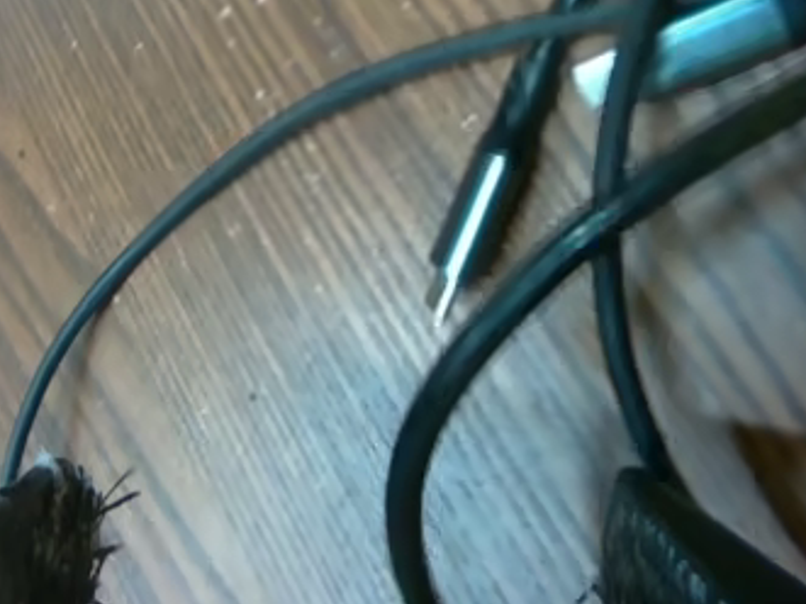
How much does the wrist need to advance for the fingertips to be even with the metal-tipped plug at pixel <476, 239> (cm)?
4.6 cm
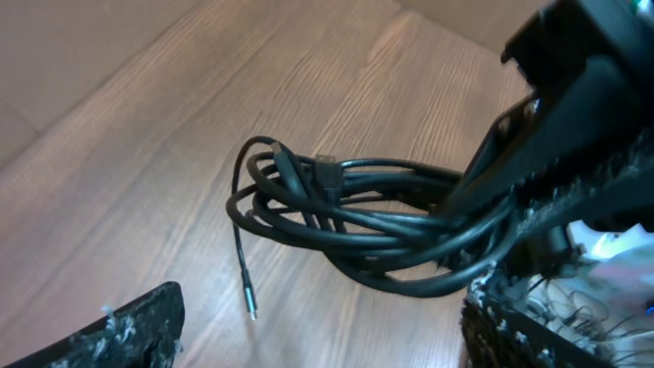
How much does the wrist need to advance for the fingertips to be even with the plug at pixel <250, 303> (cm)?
28.0 cm
